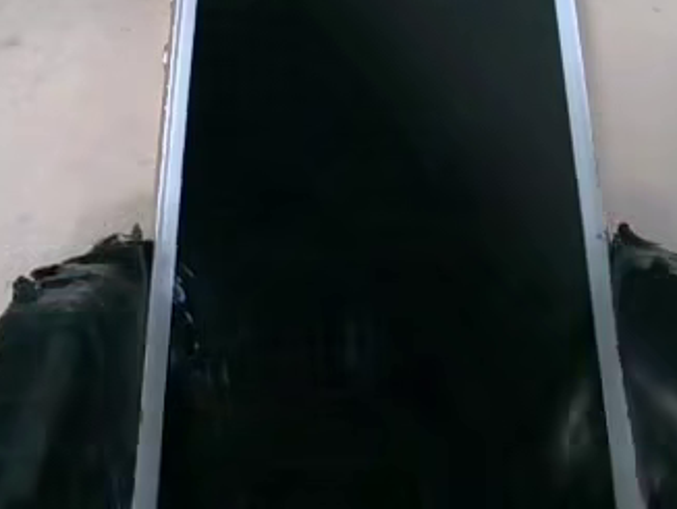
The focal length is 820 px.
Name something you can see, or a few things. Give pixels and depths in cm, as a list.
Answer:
- phone (383, 233): 10.0 cm

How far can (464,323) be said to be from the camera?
9.7 centimetres

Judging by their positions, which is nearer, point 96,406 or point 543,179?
point 96,406

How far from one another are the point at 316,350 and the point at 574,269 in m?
0.033

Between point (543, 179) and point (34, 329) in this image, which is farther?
point (543, 179)

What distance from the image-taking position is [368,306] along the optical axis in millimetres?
97

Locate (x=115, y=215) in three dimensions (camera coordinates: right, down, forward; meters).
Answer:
(-0.029, -0.005, 0.107)

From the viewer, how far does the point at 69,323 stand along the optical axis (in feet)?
0.245

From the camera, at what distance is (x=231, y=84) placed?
10.7cm

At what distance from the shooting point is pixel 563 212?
0.339 feet

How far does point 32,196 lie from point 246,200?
0.030m

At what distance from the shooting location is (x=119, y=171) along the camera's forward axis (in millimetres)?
109

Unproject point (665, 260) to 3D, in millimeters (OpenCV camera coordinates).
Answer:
(35, 1, 91)

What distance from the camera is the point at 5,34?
115 mm

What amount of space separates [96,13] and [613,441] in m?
0.089

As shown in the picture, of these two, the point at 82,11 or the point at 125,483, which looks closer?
the point at 125,483

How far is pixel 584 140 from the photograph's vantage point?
0.108 m

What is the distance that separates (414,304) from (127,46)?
5.6cm
